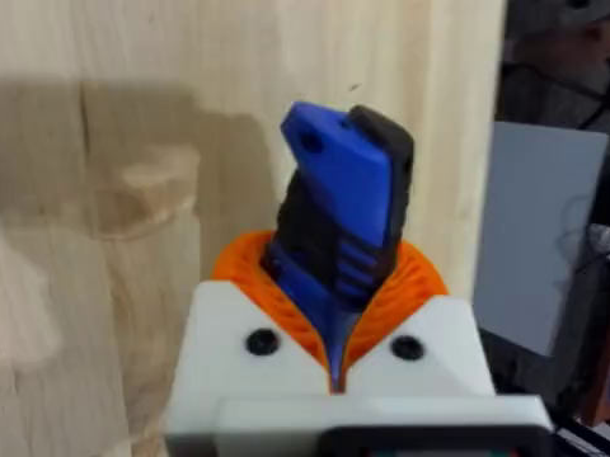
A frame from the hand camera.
Prompt: Along the camera's viewing axis, how much farther is pixel [409, 71] than pixel [215, 321]? Give it in millimeters. Roughly is fine.
Response: Pixel [409, 71] sits deeper in the scene than pixel [215, 321], by 181 mm.

Prompt: delta depth pixel [605, 250] vs pixel [367, 427]? Give it in millimeters. Roughly is fine.
Response: In this image, pixel [605, 250] is behind pixel [367, 427] by roughly 1025 mm.

Prompt: I'd like the distance from the camera to the screwdriver seen at [341, 222]. Give it in millimeters. Roughly is fine.
Response: The estimated depth of the screwdriver seen at [341, 222] from the camera is 166 mm.

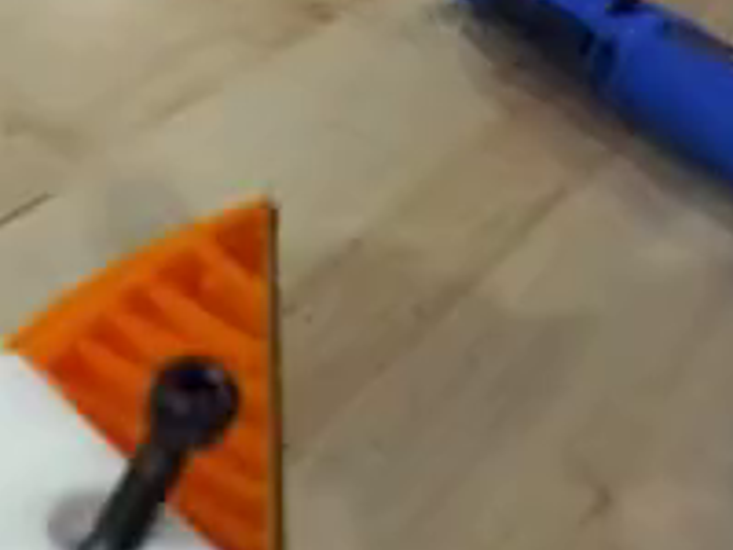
Prompt: Along the camera's viewing axis, how much farther is pixel [236, 49] than pixel [485, 533]? Give it in millimeters. Roughly is fine.
Response: Pixel [236, 49] sits deeper in the scene than pixel [485, 533], by 178 mm.

Prompt: delta depth pixel [408, 207] vs pixel [617, 485]? Give it in millimeters. Roughly is fine.
Response: In this image, pixel [408, 207] is behind pixel [617, 485] by roughly 89 mm.

Prompt: I'd like the distance from the camera to pixel [75, 71]. Give it in millimeters. Roughly is fine.
Response: The estimated depth of pixel [75, 71] from the camera is 521 mm.

